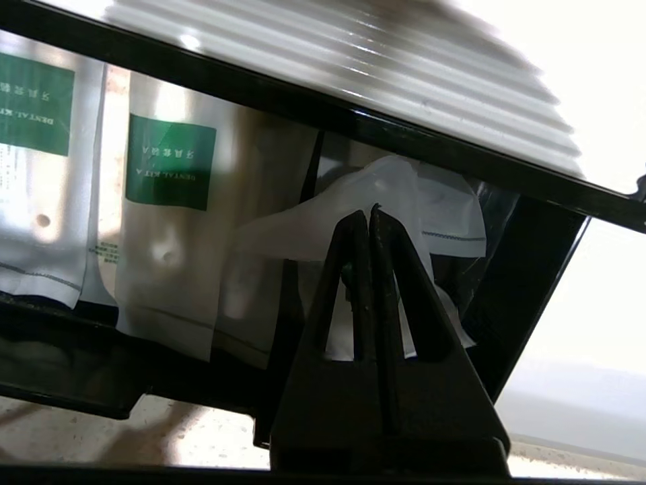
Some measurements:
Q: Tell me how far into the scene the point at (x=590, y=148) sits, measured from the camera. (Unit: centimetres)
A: The camera is 11.1 cm from the point at (x=590, y=148).
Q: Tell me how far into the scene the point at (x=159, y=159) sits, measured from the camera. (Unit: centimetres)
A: The camera is 14.1 cm from the point at (x=159, y=159).
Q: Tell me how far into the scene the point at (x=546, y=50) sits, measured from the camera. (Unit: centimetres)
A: The camera is 10.3 cm from the point at (x=546, y=50).
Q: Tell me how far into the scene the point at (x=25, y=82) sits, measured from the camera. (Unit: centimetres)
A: The camera is 13.6 cm from the point at (x=25, y=82).
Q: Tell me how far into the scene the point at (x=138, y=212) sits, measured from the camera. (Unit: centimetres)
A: The camera is 14.7 cm from the point at (x=138, y=212).
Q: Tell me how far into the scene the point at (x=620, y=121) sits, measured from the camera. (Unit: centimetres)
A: The camera is 11.0 cm from the point at (x=620, y=121).
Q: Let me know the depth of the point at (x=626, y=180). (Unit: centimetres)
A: 11.4 cm, roughly.
